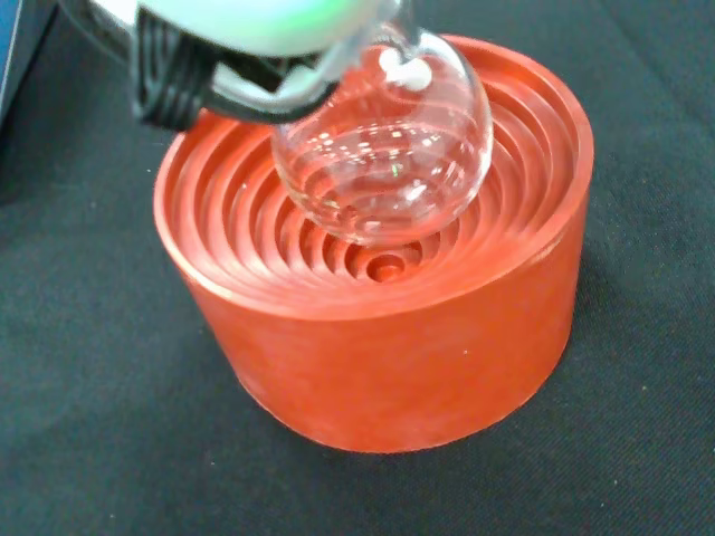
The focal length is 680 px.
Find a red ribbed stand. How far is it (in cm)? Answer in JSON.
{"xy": [380, 324], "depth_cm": 12.0}
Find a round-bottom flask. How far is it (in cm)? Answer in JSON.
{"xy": [385, 151], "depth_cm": 14.0}
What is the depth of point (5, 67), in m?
0.261
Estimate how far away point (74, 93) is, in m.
0.284
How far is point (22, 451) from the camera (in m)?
0.170
